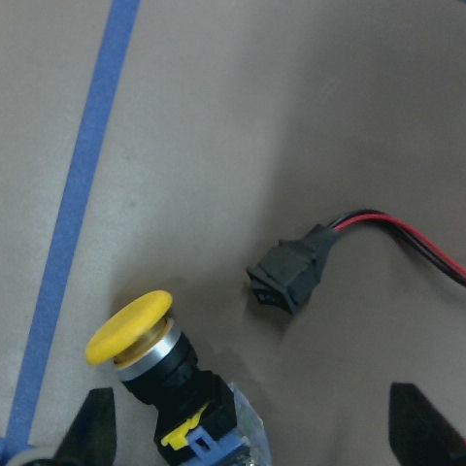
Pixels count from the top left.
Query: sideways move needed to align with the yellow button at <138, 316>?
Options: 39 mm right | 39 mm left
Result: 39 mm left
